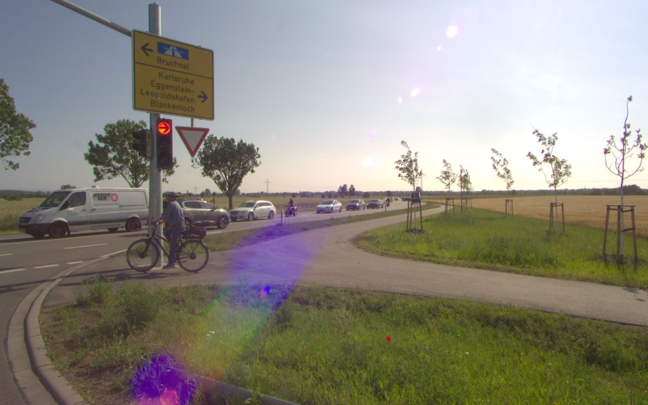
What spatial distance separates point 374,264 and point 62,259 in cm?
845

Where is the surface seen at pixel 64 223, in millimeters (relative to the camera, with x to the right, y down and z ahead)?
(-12043, 917, 17622)

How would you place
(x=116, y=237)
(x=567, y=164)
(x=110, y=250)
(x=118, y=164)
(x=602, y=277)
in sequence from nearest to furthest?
1. (x=602, y=277)
2. (x=110, y=250)
3. (x=116, y=237)
4. (x=567, y=164)
5. (x=118, y=164)

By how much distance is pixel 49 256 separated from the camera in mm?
10729

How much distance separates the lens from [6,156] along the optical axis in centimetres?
2532

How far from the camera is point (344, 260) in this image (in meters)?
11.4

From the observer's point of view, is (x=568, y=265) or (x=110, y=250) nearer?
(x=568, y=265)

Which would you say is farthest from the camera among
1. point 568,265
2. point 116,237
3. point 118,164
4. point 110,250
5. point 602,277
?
point 118,164

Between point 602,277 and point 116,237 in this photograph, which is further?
point 116,237

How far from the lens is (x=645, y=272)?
11000 millimetres

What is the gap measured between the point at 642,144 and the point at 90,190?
22116 millimetres

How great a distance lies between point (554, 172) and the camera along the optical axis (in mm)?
21983

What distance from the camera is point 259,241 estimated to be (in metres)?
16.1

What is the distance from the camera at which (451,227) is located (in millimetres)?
25167

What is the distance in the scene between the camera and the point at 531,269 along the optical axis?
33.2 feet

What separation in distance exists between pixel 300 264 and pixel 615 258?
10.4 meters

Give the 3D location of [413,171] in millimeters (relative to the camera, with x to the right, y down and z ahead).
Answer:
(4959, -1665, 21468)

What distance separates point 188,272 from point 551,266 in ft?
31.2

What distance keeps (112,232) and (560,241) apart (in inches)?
853

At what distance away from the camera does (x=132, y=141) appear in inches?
1404

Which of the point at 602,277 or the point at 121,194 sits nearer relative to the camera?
the point at 602,277

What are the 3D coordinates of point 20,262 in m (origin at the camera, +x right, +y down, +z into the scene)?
(-7.75, 1.46, 9.66)

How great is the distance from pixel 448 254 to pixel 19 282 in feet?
36.7
